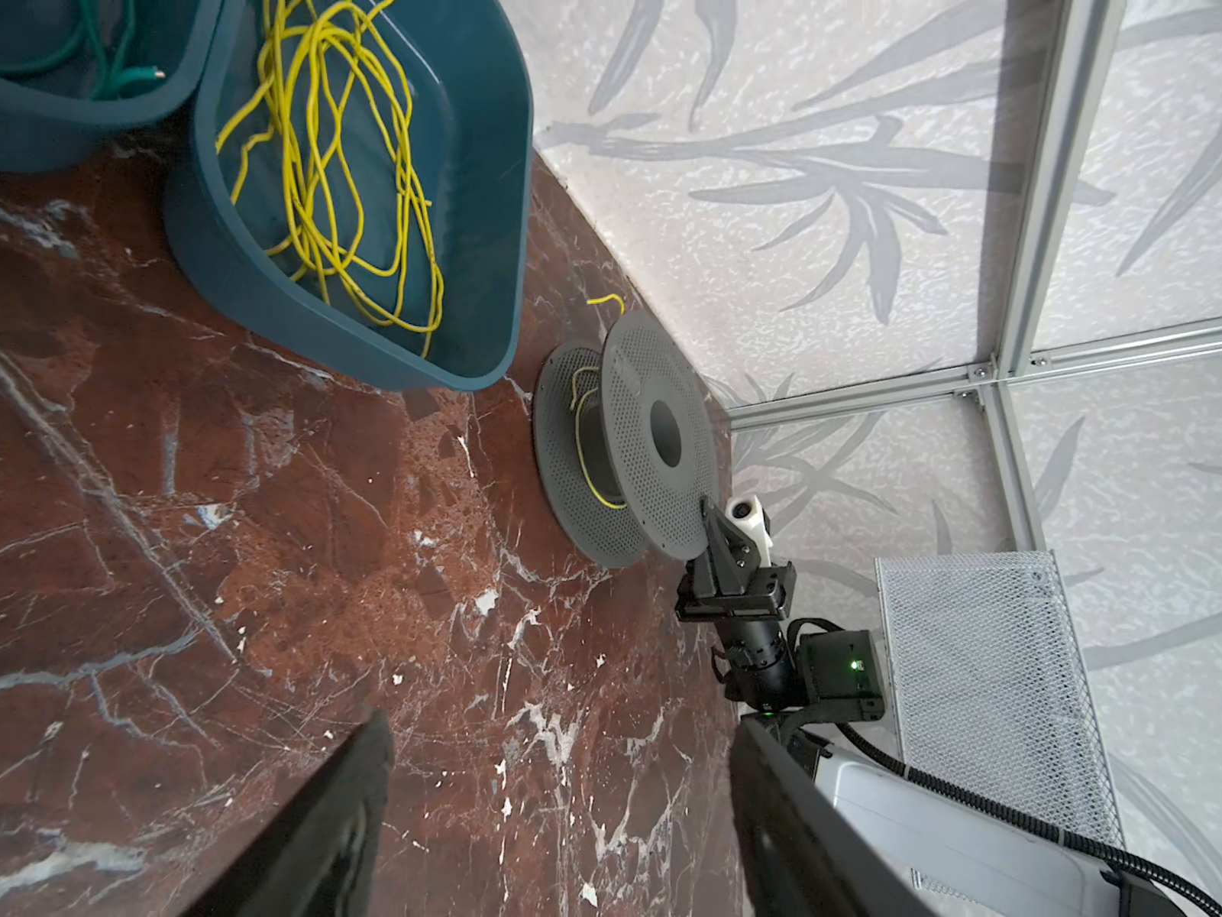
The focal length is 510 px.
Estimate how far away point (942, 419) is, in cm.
78.0
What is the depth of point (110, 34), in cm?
19.6
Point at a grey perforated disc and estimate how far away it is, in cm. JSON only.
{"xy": [659, 428], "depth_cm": 45.1}
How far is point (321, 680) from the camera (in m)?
0.24
